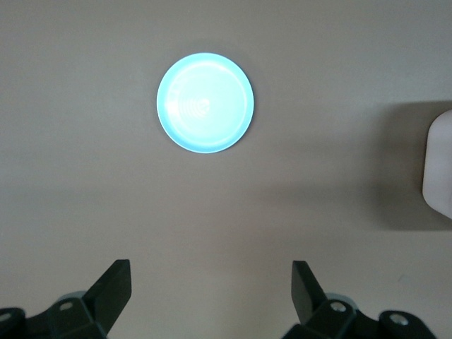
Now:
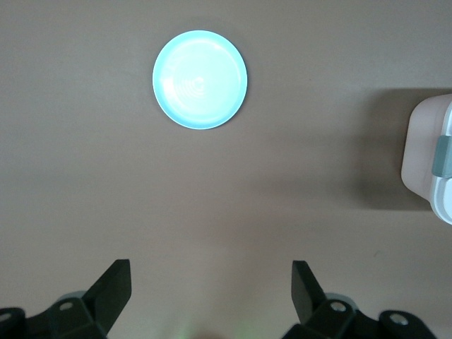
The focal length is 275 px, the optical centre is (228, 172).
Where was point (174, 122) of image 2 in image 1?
[180, 146]
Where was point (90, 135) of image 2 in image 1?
[95, 163]
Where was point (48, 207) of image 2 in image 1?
[53, 236]
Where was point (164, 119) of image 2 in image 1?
[170, 144]
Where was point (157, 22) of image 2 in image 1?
[161, 47]
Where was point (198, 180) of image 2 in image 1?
[206, 205]
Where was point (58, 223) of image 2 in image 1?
[63, 253]
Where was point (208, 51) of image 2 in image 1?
[213, 74]
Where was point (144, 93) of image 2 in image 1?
[149, 118]
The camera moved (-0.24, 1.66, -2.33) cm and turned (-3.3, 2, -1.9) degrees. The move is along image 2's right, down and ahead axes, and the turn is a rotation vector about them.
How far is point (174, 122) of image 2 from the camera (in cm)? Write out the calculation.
In image 1: (180, 146)
Lens distortion: small
Corrected for the turn = (180, 146) rotated by (3.3, -2, 1.9) degrees = (171, 128)
Shift in y = 128 - 122 = 6 px, too small to triangulate
Depth ≈ 57.1 cm
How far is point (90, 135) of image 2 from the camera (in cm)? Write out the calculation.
In image 1: (95, 163)
Lens distortion: small
Corrected for the turn = (95, 163) rotated by (3.3, -2, 1.9) degrees = (83, 142)
Shift in x = 83 - 90 = -7 px, too small to triangulate
Depth ≈ 58.1 cm
